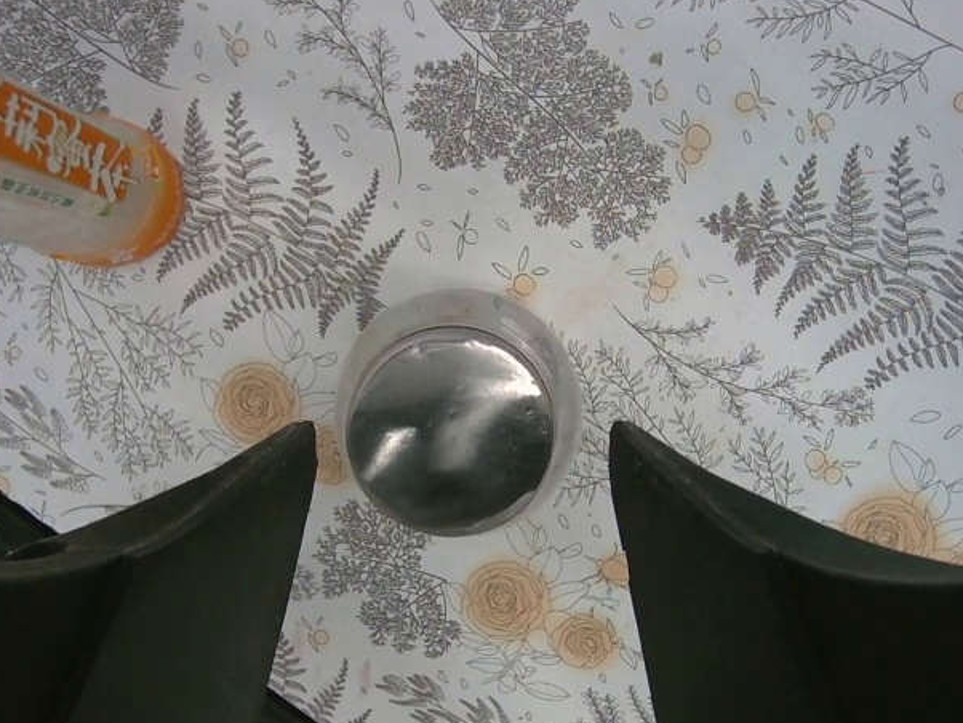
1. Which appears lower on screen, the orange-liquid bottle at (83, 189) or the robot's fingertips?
The robot's fingertips are lower in the photo.
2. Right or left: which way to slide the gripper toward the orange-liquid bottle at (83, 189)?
My answer: left.
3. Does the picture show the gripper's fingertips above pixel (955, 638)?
Yes.
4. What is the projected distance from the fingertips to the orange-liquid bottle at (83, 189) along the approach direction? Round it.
Approximately 4 in.
